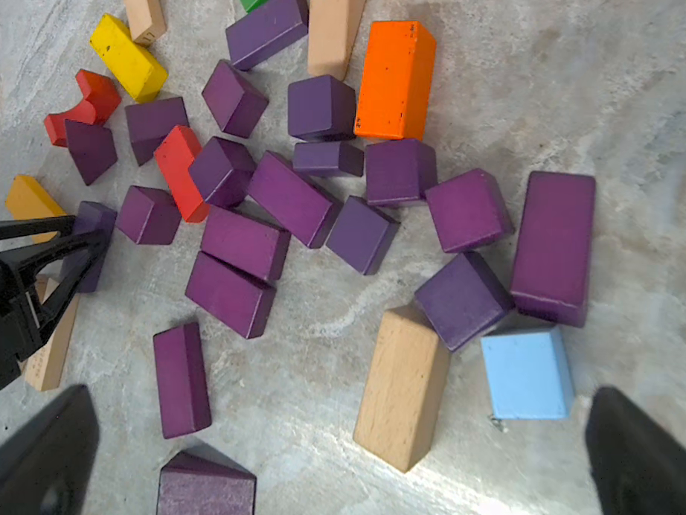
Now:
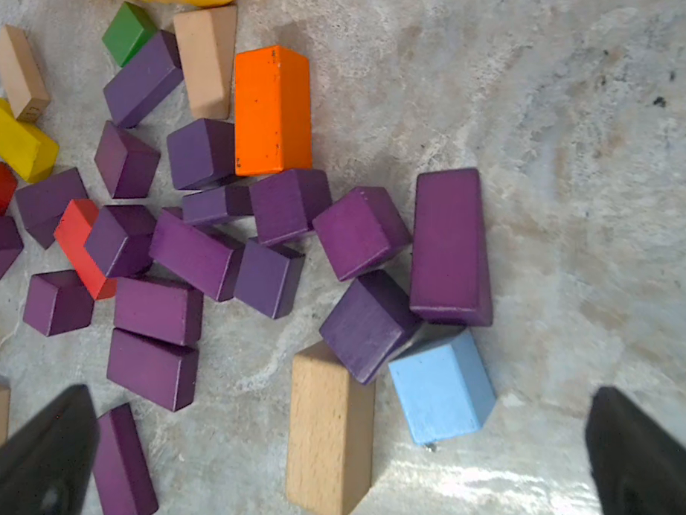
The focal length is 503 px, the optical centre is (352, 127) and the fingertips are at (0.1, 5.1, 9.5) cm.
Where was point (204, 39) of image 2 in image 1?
[338, 1]
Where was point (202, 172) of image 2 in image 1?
[319, 125]
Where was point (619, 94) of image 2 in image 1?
out of view
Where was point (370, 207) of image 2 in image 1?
[486, 190]
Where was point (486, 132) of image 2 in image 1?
[611, 145]
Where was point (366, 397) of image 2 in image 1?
[444, 366]
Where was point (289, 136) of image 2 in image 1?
[412, 108]
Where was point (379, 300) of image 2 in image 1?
[482, 278]
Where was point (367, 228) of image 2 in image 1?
[480, 209]
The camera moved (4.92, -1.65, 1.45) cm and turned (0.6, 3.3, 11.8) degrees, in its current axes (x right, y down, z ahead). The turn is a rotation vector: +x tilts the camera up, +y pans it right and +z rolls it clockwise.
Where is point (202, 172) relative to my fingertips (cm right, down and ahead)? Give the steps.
Match in image 1: (319, 125)
Lens distortion: small
With the camera's turn undone = (319, 125) rotated by (-0.6, -3.3, -11.8) degrees = (291, 140)
Shift in x = 291 - 202 = 89 px
Pixels from centre = 291 - 352 = -61 px
Depth = (focal length * move right - pixels from centre * move ahead) / shift = (503 * 4.92 - (-61) * 1.45) / 89 = (2474.76 - (-88.45)) / 89 = 2563.21 / 89 = 28.8 cm
Right of the camera ~ -8.6 cm
Down from the camera ~ 2.4 cm
From the fingertips = (right, down, depth) - fingertips = (-8.6, 2.4, 28.8) - (0.1, 5.1, 9.5) = (-8.7, -2.7, 19.3) cm
If I closed now, would that point be between the fingertips? no
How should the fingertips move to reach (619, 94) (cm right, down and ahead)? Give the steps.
Match in image 1: out of view, so can't triangulate
Estimated depth ~ 22.1 cm
Right of the camera ~ 11.8 cm
Down from the camera ~ -1.3 cm
From the fingertips = (right, down, depth) - fingertips = (11.8, -1.3, 22.1) - (0.1, 5.1, 9.5) = (11.7, -6.4, 12.6) cm
If I closed now, would that point be between the fingertips? no
